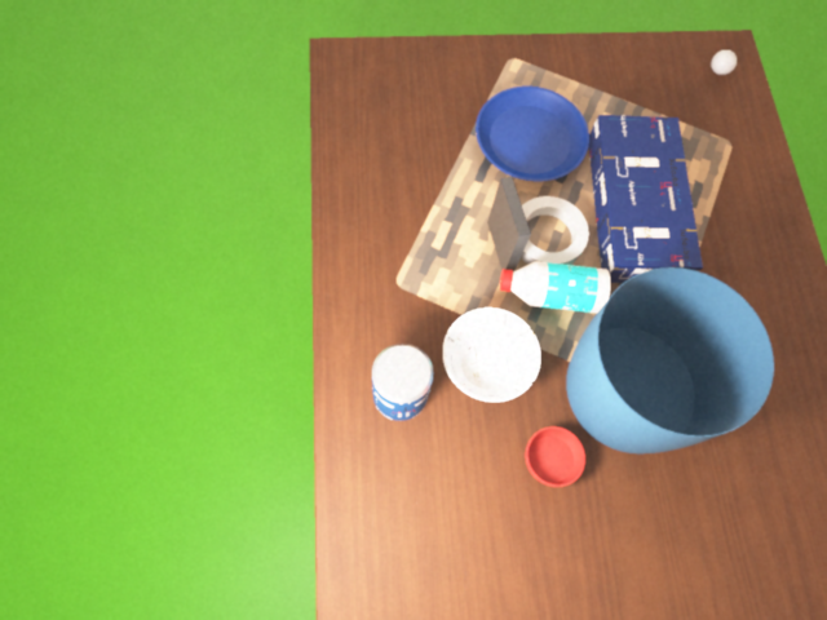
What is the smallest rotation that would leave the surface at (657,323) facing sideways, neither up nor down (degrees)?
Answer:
7
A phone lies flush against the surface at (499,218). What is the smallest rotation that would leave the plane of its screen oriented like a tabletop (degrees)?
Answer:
90
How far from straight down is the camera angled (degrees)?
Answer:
22
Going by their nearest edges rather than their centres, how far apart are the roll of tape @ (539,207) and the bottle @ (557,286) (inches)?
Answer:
0.3
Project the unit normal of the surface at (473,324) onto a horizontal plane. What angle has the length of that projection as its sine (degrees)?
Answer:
63
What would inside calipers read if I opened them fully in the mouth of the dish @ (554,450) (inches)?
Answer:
2.8
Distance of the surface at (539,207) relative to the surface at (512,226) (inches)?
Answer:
5.1
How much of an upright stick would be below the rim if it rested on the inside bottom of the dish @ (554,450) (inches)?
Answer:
0.9
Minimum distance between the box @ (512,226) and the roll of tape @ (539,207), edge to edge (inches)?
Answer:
0.4
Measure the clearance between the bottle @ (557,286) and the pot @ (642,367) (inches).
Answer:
0.5
